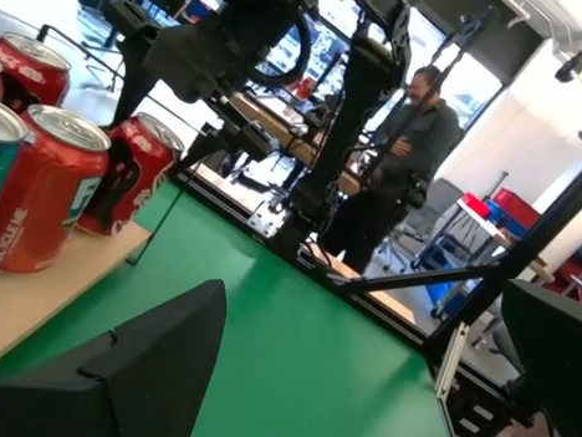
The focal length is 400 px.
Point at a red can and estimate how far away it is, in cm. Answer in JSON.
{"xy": [57, 172], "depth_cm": 27.8}
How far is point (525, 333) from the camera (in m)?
0.10
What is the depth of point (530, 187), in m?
4.70
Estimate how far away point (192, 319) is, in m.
0.09
